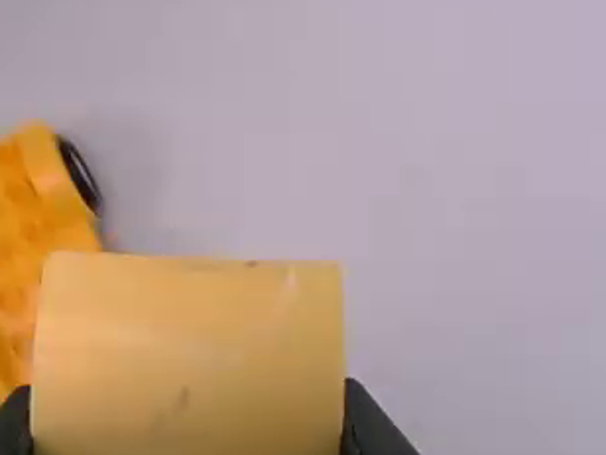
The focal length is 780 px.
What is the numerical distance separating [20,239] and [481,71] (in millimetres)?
168

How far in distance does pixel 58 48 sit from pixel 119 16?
1.06 inches

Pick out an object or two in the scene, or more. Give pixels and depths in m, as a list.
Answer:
- block (187, 402): 0.079 m

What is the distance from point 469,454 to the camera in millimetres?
249

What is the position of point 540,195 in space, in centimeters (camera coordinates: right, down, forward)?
(7.6, -1.1, 26.7)

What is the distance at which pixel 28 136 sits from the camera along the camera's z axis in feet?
0.820

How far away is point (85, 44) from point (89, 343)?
0.761 ft

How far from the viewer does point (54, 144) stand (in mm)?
248

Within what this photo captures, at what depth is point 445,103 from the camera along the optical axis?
0.904 ft

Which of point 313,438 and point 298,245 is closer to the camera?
point 313,438

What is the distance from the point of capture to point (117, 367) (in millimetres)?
78

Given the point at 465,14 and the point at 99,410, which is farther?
the point at 465,14

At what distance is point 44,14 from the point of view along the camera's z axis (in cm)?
29.0

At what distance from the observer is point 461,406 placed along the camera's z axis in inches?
9.93

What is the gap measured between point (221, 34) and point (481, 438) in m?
0.162

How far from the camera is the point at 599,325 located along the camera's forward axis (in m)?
0.257

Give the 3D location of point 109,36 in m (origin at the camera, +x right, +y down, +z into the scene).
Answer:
(-0.075, -0.074, 0.287)

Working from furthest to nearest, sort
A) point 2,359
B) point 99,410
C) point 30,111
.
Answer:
1. point 30,111
2. point 2,359
3. point 99,410
